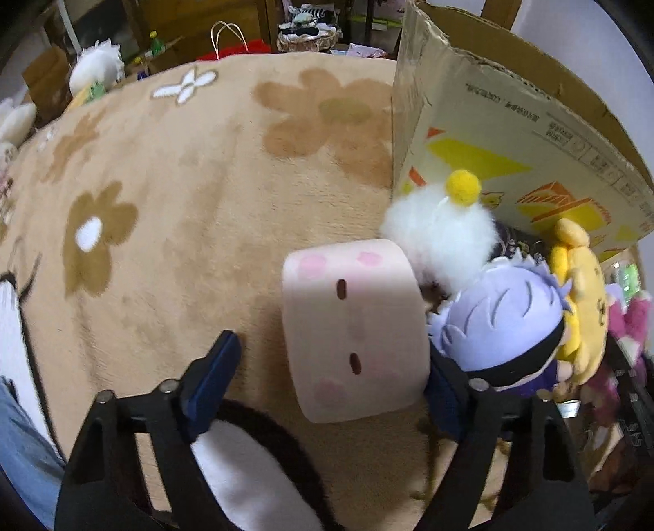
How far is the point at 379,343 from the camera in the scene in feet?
0.259

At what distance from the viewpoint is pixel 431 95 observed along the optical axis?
2.92 inches

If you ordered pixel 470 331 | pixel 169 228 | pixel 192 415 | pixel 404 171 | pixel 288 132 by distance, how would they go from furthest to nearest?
pixel 288 132 > pixel 169 228 > pixel 404 171 > pixel 470 331 > pixel 192 415

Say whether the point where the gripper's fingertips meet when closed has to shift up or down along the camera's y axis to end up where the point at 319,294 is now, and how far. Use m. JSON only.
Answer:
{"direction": "up", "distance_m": 0.026}

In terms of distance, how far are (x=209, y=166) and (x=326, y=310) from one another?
0.150 m

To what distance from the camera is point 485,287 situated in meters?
0.091

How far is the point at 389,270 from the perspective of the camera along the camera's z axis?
8.8 cm

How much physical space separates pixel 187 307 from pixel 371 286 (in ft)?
0.352

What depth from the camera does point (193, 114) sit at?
193 millimetres

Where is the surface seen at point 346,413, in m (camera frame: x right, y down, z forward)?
(0.009, 0.053, 0.081)

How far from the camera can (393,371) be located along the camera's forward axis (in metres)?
0.078

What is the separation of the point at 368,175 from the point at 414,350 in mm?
123

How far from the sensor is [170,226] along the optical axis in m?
0.149

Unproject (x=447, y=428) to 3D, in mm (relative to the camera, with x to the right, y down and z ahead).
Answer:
(42, 54, 64)

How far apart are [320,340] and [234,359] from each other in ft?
0.161

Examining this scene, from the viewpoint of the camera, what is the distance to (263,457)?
10.3 cm

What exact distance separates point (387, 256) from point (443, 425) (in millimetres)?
66

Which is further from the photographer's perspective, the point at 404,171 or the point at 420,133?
the point at 404,171

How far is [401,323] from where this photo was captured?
81mm

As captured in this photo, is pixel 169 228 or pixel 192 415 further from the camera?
pixel 169 228

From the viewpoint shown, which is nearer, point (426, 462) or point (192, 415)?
point (192, 415)

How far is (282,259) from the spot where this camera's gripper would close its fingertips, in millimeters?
46

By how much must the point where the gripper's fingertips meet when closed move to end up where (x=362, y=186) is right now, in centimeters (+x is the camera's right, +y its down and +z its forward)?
(2.6, -8.8, 2.9)

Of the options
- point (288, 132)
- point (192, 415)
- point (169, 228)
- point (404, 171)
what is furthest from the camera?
point (288, 132)

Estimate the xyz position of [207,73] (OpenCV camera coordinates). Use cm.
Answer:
(-14.6, -24.5, 22.3)

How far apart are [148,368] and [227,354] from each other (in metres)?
0.073

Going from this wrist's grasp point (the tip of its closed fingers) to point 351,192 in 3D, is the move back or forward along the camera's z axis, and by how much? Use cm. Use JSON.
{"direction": "forward", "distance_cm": 2.7}
